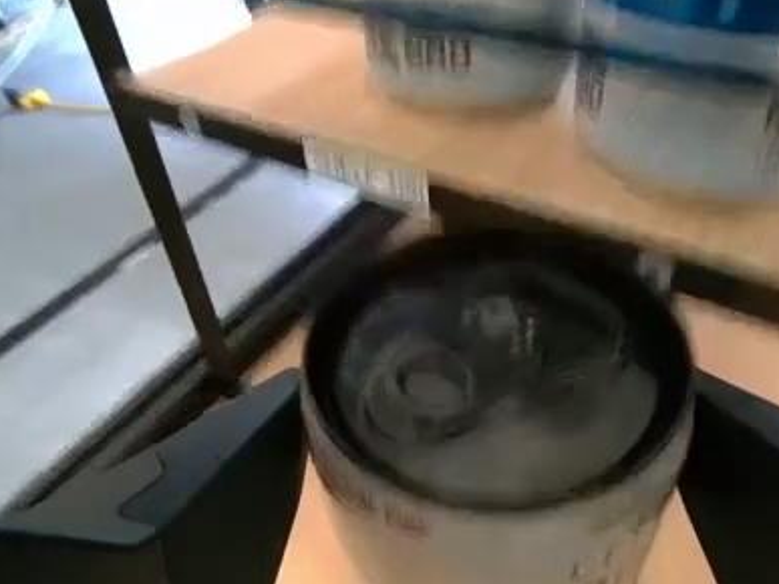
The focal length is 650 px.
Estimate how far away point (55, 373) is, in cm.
134.6
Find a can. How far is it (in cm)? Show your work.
Position in the image: (478, 564)
Edges: (308, 434), (689, 434)
Size in the image = 689 - 308 = 381 px
True size ≈ 4.9 cm
Distance from the camera = focal length · true size / size in the image = 650 · 4.9 / 381 = 8.4 cm
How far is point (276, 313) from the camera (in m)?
0.32
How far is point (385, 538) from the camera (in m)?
0.09
